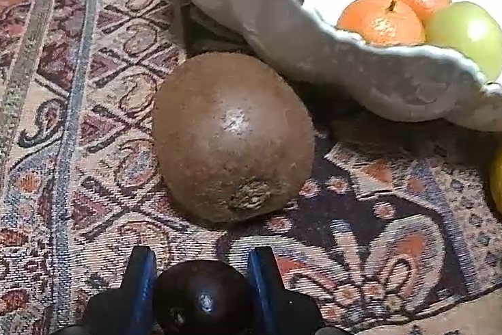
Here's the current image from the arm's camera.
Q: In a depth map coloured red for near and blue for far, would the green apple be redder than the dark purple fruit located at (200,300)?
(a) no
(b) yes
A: (a) no
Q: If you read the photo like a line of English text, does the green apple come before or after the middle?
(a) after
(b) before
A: (a) after
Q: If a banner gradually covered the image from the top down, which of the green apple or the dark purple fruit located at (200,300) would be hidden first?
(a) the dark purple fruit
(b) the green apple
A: (b) the green apple
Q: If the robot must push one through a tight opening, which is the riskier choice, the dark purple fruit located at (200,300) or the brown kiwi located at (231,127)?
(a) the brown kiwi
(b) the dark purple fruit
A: (a) the brown kiwi
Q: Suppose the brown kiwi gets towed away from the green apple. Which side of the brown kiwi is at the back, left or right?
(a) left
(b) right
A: (b) right
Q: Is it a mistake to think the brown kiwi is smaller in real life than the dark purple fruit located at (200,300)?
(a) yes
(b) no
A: (a) yes
